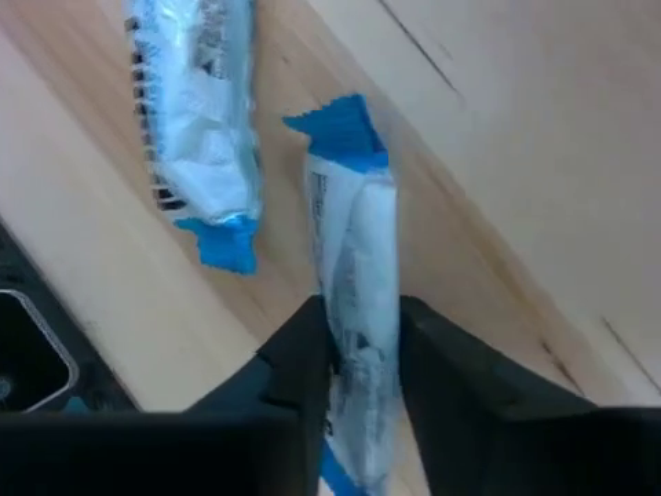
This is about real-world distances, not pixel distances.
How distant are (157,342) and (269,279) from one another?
0.136 ft

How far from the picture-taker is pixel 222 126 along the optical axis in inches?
3.44

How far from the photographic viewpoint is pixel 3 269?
0.14m

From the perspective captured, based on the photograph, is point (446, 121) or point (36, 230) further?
point (36, 230)

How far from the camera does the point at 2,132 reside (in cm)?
11.7

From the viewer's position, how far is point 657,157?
0.199ft

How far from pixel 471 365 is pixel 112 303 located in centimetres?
9.4

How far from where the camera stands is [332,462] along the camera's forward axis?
0.10m

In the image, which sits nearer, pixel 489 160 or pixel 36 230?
pixel 489 160

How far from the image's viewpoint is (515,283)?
72 mm

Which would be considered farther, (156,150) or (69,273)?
(69,273)

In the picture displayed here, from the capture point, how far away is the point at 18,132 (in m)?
0.12

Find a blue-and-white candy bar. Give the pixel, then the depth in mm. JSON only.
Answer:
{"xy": [354, 262], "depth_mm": 81}

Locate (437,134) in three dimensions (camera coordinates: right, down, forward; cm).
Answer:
(1.7, -1.8, 7.2)

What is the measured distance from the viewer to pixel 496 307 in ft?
0.25

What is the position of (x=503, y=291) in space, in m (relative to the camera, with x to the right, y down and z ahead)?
(0.028, 0.007, 0.074)

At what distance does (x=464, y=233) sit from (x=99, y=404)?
0.12 metres

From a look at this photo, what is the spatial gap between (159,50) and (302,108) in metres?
0.03
